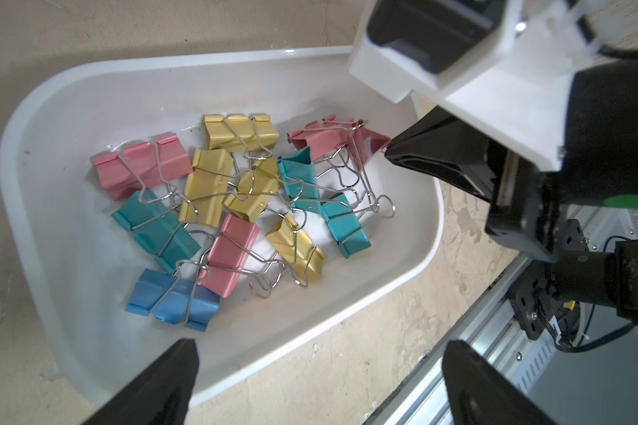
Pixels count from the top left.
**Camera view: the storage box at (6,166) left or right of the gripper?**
left

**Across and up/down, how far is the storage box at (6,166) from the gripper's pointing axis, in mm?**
left by 128 millimetres and up by 51 millimetres

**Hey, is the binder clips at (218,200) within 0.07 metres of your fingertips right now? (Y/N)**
N

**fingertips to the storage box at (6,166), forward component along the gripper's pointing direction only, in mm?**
~39 millimetres

